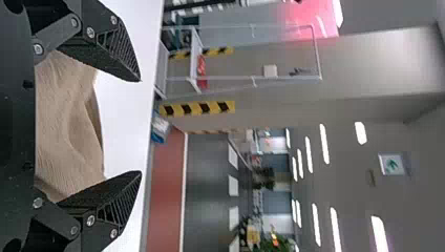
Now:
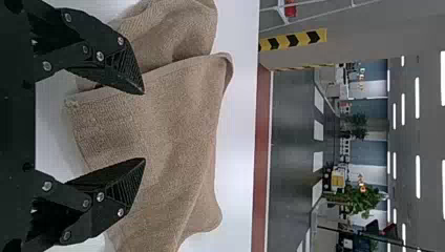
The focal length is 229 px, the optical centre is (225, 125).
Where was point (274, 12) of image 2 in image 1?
[186, 82]
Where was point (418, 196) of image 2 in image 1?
[319, 244]
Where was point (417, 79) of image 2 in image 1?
[306, 138]
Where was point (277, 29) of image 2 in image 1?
[190, 97]
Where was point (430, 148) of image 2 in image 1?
[322, 198]
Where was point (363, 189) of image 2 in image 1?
[276, 242]
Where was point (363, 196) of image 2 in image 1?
[276, 249]
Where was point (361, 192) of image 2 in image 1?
[275, 246]
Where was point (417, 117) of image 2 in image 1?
[311, 171]
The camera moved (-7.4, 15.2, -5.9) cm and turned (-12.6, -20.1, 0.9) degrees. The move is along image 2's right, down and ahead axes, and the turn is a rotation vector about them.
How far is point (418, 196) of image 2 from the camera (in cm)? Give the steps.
Same point in image 1: (319, 244)
Lens distortion: small
With the camera's turn undone = (319, 244) rotated by (12.6, 20.1, -0.9) degrees = (420, 203)
Parallax in y = 203 - 196 = 7 px, too small to triangulate
Estimated depth ~ 682.8 cm
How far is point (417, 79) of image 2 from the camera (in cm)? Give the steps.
Same point in image 1: (306, 138)
Lens distortion: small
With the camera's turn undone = (306, 138) rotated by (12.6, 20.1, -0.9) degrees = (417, 82)
Parallax in y = 82 - 79 = 3 px, too small to triangulate
Estimated depth ~ 703.5 cm
